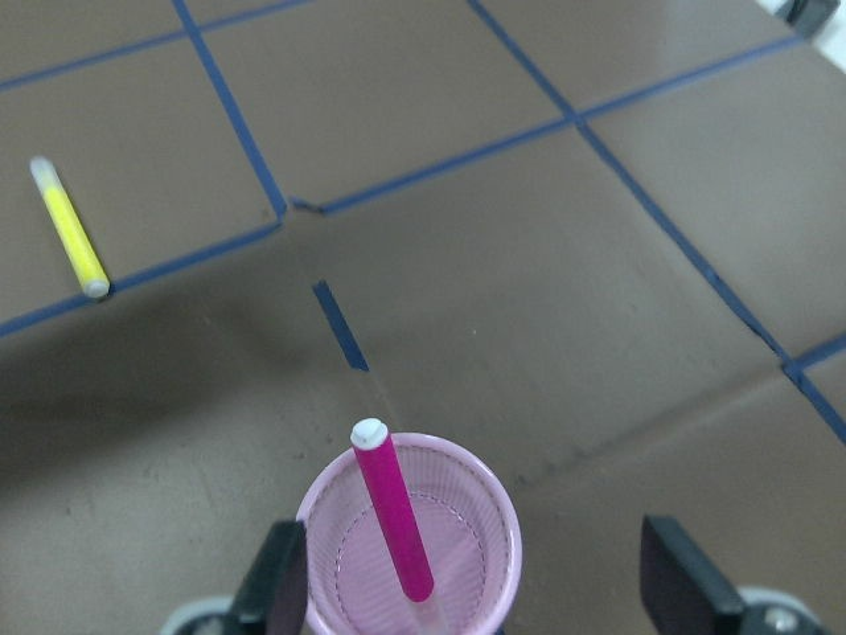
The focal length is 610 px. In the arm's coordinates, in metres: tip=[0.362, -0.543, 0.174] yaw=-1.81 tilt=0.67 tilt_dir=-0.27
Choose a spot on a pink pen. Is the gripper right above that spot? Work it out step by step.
Pink pen: pixel (372, 437)
Going straight down, the gripper lands at: (445, 627)
Gap right in the picture ≈ -0.032 m
Gap up in the picture ≈ 0.054 m
Picture right, in the arm's axes = (cos(yaw), sin(yaw)) = (cos(-1.81), sin(-1.81)) = (-0.237, -0.972)
Picture up, in the arm's axes = (-sin(yaw), cos(yaw)) = (0.972, -0.237)
Move = gap right * picture right + gap up * picture up = -0.032 * (-0.237, -0.972) + 0.054 * (0.972, -0.237) = (0.060, 0.018) m
Target = tip + move = (0.362, -0.543) + (0.060, 0.018) = (0.422, -0.525) m
Distance to move = sqrt(0.060^2 + 0.018^2) = 0.063 m
Lined up (within 0.02 m)? 0.063 >= 0.02, so no
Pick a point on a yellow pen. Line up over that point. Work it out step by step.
Yellow pen: pixel (86, 265)
Going straight down, the gripper lands at: (445, 627)
Gap right in the picture ≈ -0.231 m
Gap up in the picture ≈ 0.214 m
Picture right, in the arm's axes = (cos(yaw), sin(yaw)) = (cos(-1.81), sin(-1.81)) = (-0.237, -0.972)
Picture up, in the arm's axes = (-sin(yaw), cos(yaw)) = (0.972, -0.237)
Move = gap right * picture right + gap up * picture up = -0.231 * (-0.237, -0.972) + 0.214 * (0.972, -0.237) = (0.263, 0.174) m
Target = tip + move = (0.362, -0.543) + (0.263, 0.174) = (0.625, -0.369) m
Distance to move = sqrt(0.263^2 + 0.174^2) = 0.315 m
Lined up already (within 0.02 m)? 0.315 >= 0.02, so no
